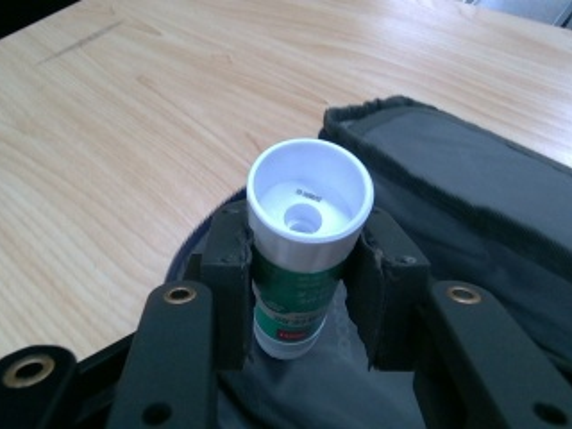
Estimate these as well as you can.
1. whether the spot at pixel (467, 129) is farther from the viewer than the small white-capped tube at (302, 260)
yes
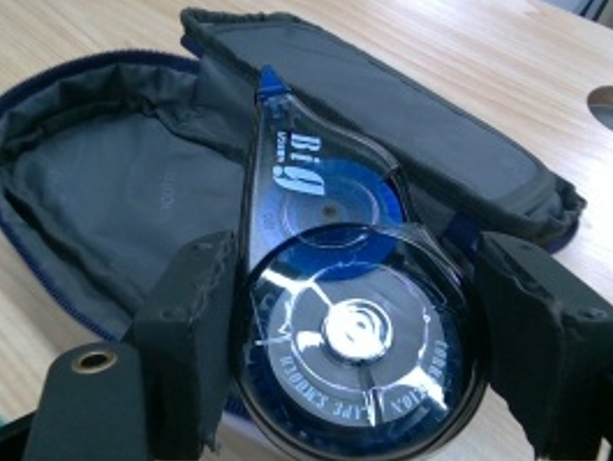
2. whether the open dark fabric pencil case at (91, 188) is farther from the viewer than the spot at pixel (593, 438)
yes
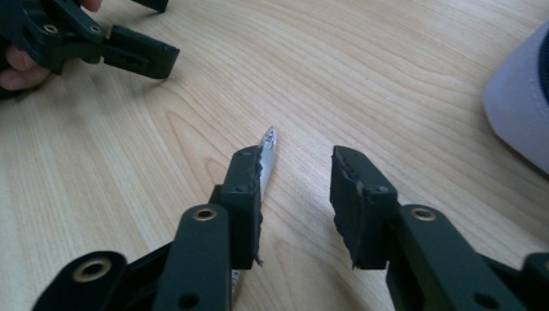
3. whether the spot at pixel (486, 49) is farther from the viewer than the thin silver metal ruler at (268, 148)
yes
